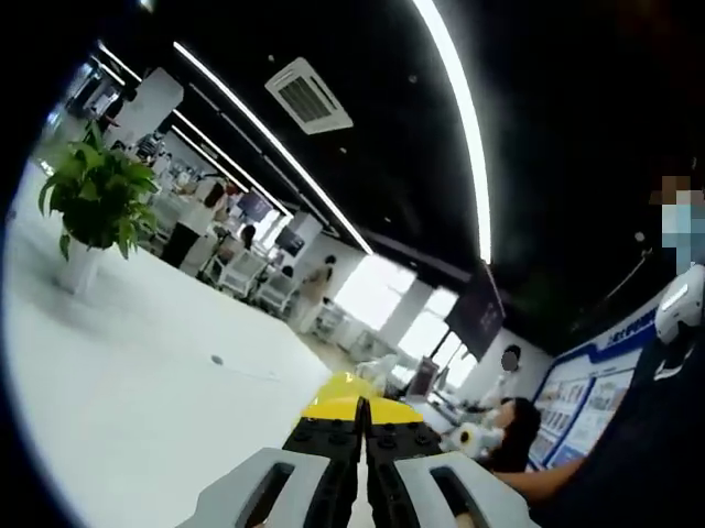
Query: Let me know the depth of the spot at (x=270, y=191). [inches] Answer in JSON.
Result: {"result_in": 221.5}
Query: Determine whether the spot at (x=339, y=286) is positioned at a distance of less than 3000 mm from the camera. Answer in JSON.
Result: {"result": false}
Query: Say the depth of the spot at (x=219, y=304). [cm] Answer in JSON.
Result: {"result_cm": 87.9}
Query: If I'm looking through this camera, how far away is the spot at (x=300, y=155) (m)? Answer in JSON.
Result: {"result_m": 3.675}
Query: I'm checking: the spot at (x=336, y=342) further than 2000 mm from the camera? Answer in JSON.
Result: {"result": true}
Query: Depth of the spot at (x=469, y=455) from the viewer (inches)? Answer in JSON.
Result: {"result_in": 10.7}
